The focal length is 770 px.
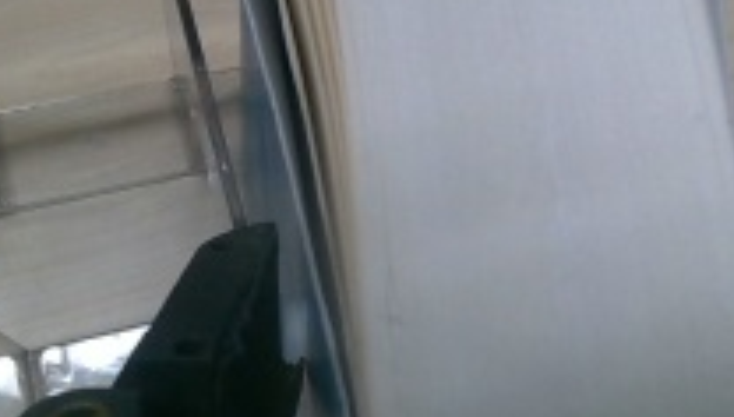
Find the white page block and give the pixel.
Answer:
(548, 252)

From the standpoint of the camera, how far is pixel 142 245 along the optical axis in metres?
0.30

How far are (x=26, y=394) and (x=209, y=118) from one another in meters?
0.14

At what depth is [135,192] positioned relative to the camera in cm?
30.3

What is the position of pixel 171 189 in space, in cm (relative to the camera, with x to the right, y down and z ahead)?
(-7.8, -0.8, 30.6)

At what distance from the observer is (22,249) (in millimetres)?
289

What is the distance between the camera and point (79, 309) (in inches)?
11.24

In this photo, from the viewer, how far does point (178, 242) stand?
0.30m

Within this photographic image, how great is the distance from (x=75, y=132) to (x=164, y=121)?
1.37 inches

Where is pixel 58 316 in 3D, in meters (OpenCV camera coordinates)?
(-0.115, 0.040, 0.283)

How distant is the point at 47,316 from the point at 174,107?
0.319ft

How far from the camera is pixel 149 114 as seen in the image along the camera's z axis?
315 mm

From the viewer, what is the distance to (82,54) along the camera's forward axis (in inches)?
12.56

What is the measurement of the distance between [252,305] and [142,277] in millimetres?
217

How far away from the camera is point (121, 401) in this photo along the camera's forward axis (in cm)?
7.2
